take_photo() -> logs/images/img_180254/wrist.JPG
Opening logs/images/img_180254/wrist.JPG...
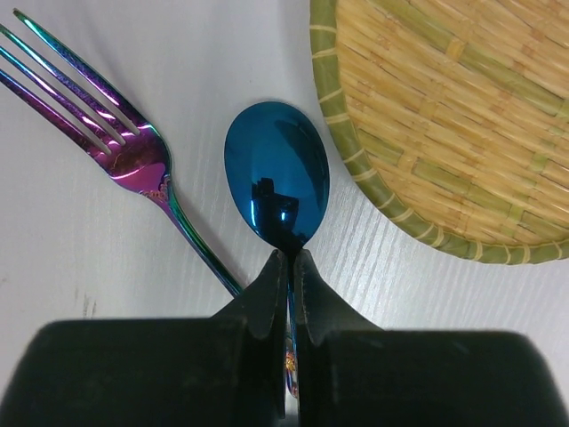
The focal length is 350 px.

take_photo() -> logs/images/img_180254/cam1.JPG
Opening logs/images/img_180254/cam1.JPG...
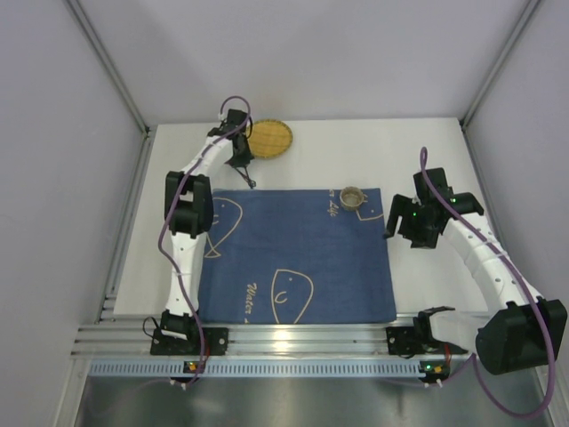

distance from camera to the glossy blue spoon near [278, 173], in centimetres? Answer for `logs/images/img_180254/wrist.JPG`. 13.2 cm
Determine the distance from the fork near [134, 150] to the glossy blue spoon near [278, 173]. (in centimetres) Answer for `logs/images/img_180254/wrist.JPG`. 5.6 cm
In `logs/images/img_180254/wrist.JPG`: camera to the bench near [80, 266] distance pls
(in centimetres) 14.7 cm
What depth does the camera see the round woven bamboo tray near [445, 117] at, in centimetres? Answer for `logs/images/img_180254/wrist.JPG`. 13.1 cm
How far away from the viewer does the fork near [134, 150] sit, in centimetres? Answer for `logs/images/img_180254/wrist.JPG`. 13.3 cm
